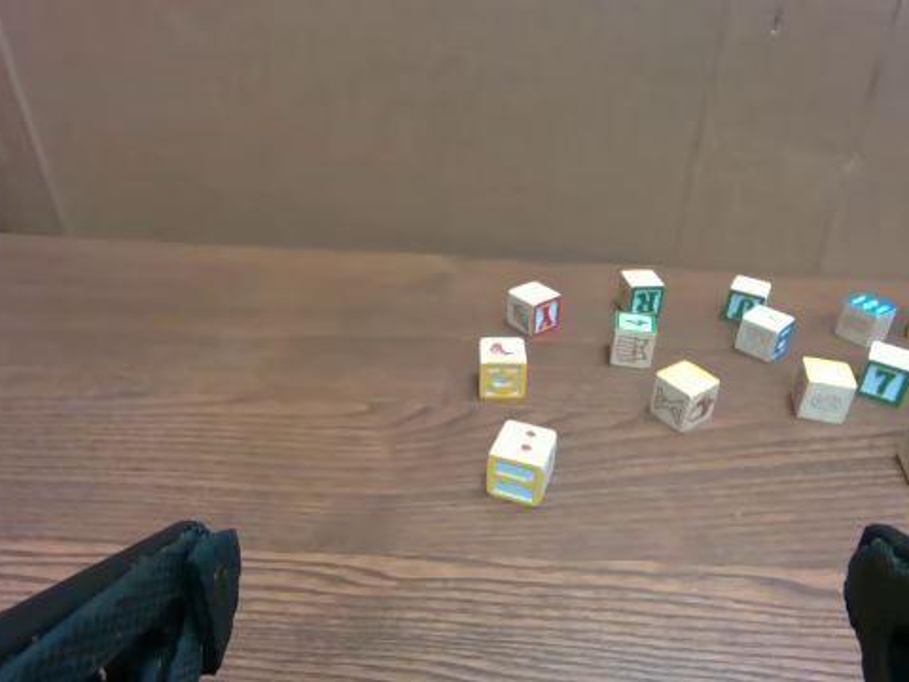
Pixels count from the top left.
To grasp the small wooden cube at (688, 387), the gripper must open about 3.9 cm.
